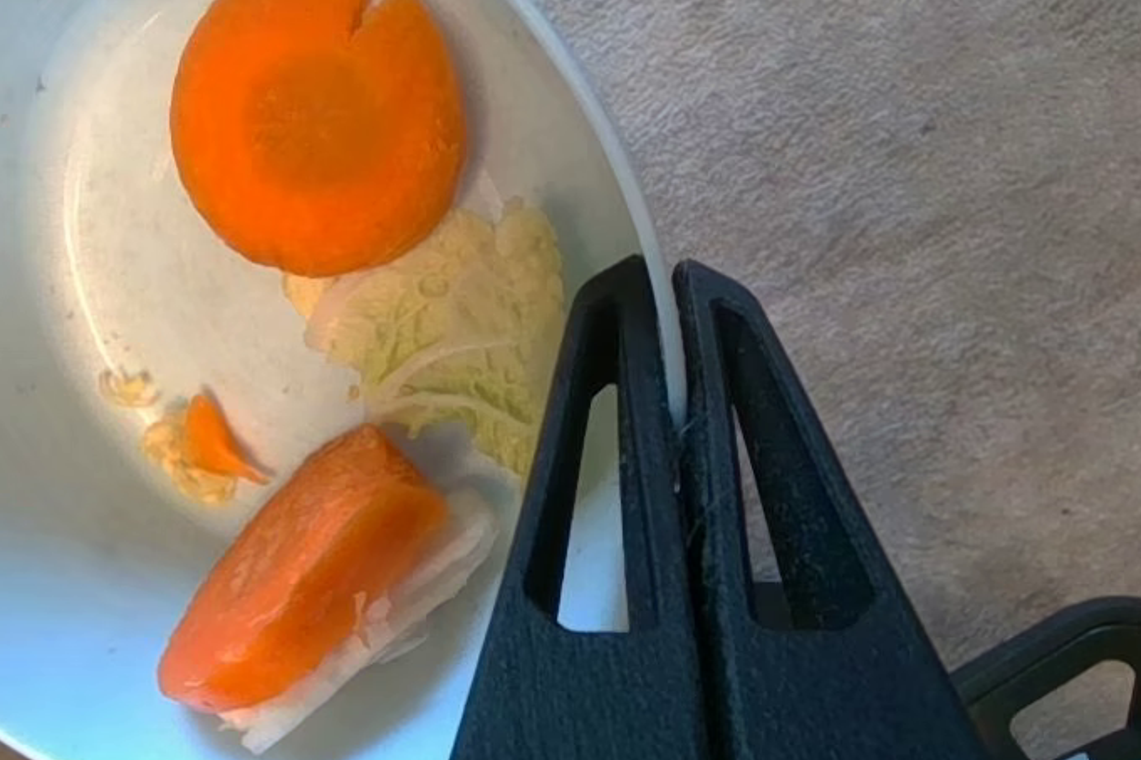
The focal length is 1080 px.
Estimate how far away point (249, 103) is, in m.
0.141
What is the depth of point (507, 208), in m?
0.145
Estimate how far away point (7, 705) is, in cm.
13.8
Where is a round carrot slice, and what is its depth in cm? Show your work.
Location: (316, 96)
Opposite edges: (175, 151), (455, 81)
Apparent span = √((455 − 175)² + (151 − 81)²) = 289 px
Physical span ≈ 3.9 cm
Distance = focal length × physical span / apparent span = 1080 × 3.9 / 289 = 14.6 cm
